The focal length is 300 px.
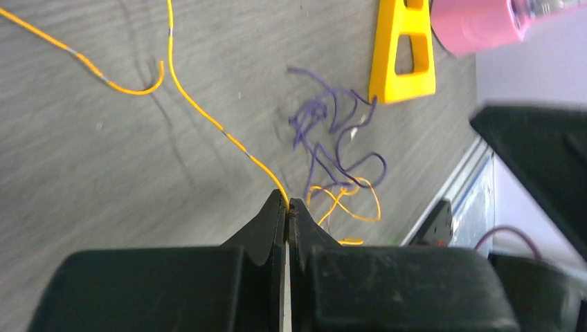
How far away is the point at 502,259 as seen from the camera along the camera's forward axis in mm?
276

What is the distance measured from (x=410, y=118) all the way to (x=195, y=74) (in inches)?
8.91

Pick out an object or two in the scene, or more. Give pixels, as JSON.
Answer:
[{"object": "long yellow strand", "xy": [207, 117]}, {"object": "purple cable", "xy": [325, 131]}]

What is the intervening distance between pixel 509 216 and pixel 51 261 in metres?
0.684

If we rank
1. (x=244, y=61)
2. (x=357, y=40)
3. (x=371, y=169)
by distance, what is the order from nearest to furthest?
(x=244, y=61)
(x=357, y=40)
(x=371, y=169)

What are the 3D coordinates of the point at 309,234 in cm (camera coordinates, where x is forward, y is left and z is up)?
(9.1, -0.5, -2.1)

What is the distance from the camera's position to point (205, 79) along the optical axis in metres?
0.149

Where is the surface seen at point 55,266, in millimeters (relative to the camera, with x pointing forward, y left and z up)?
(117, 94, -40)

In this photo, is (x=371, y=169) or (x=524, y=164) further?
(x=371, y=169)

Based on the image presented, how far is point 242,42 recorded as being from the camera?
0.525 ft

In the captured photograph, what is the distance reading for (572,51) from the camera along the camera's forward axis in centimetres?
38.5

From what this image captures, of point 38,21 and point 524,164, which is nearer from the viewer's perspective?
point 38,21

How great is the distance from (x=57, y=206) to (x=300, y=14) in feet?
0.530

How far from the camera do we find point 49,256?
0.379 ft

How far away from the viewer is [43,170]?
11.1cm

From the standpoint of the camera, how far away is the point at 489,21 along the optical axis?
0.917ft

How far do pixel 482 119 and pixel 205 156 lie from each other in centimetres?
13.5

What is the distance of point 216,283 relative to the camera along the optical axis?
1.26 inches
